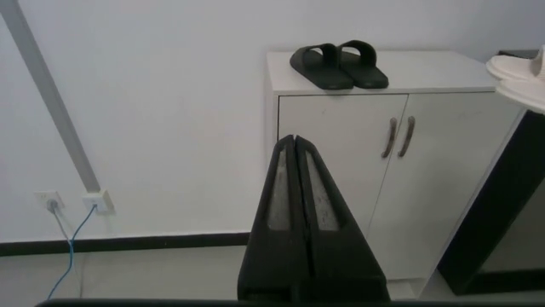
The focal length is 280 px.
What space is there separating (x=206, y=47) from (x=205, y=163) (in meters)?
0.337

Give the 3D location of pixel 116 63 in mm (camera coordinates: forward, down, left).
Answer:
(674, -226, 377)

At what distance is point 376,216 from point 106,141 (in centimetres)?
75.2

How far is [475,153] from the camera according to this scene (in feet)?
1.900

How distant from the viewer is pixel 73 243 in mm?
984

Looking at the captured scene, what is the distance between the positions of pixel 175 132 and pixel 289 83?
0.428m

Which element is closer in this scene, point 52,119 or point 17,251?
point 52,119

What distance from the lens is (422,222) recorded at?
2.257ft

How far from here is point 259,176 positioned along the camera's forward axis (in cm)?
88.3

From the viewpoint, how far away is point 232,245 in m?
1.048

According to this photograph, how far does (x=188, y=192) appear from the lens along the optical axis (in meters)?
0.905

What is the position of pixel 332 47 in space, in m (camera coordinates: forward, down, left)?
(0.532, -0.209, -0.118)

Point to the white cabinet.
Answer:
[333, 162]

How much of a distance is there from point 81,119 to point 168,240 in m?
0.502

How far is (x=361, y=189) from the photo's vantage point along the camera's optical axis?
24.20 inches

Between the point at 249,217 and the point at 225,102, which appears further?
the point at 249,217

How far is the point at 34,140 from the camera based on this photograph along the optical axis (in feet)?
2.498

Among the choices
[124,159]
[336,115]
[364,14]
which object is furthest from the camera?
[124,159]
